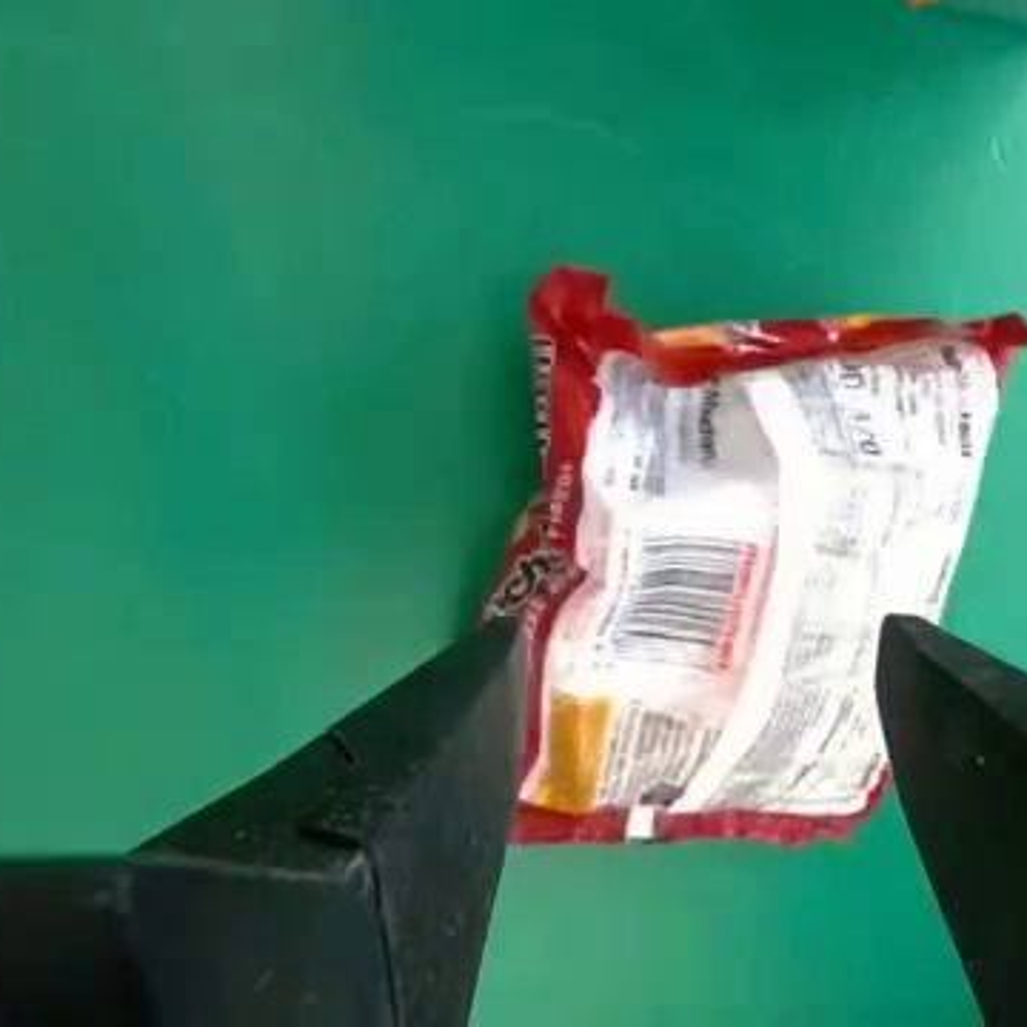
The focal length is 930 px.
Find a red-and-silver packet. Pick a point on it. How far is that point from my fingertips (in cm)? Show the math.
Where the fingertips would meet: at (724, 664), depth ≈ 10.9 cm
Red-and-silver packet: at (746, 583), depth ≈ 19.1 cm
Ahead = object depth − fingertip depth = 19.1 − 10.9 = 8.2 cm
Right of the fingertips ≈ 1.2 cm
Down from the fingertips ≈ -0.3 cm
Straight-line distance = √(ahead² + right² + down²) = √(8.2² + 1.2² + (-0.3)²) = 8.3 cm
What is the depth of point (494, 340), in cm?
22.1
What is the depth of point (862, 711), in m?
0.22
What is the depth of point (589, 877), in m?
0.24
